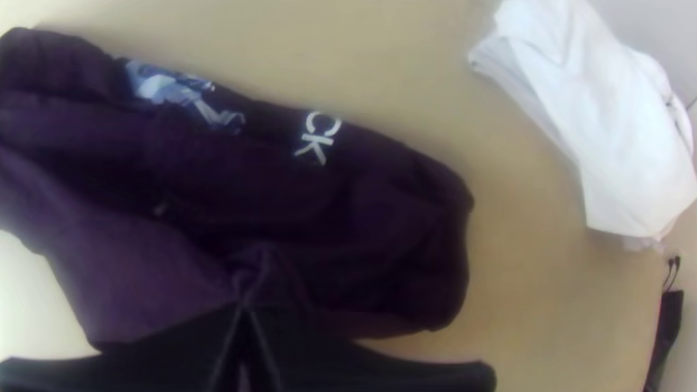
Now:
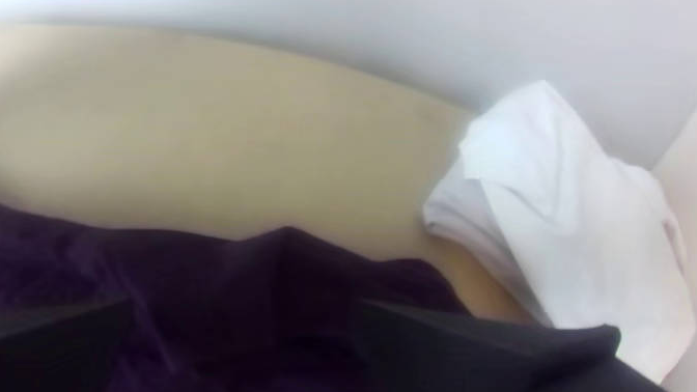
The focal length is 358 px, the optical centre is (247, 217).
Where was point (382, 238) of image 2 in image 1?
[437, 69]
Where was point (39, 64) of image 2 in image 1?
out of view
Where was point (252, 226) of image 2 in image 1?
[347, 54]
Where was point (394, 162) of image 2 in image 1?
[447, 26]
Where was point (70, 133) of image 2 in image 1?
[202, 2]
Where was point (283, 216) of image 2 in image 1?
[368, 49]
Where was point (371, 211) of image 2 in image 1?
[430, 52]
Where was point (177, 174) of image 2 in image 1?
[291, 24]
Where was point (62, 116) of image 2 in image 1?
out of view
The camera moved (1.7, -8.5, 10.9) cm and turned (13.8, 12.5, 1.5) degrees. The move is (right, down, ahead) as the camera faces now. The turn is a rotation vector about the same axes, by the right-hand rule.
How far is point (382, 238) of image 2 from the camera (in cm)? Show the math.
Match in image 1: (437, 69)
Lens distortion: too large to triangulate
Depth by eye ≈ 24.0 cm
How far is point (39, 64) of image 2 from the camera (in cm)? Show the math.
Match in image 1: out of view, so can't triangulate
Depth by eye ≈ 35.9 cm
